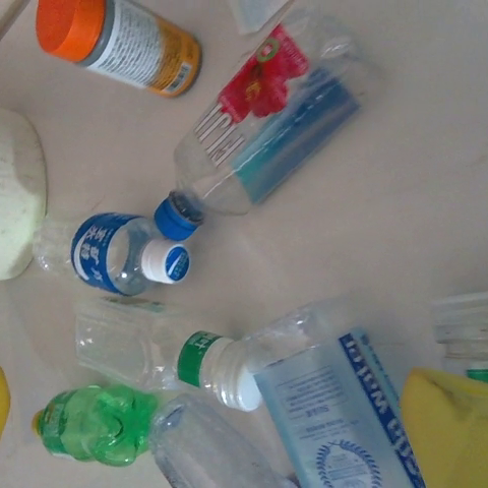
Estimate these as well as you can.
Which way should I push the green label located at (195, 358) to get it closer to the green bottle located at (95, 422): right or left, from the camera's view?
left

For the shortest reach from an image edge to the green bottle located at (95, 422), should the arm enter from the right or left edge?
left

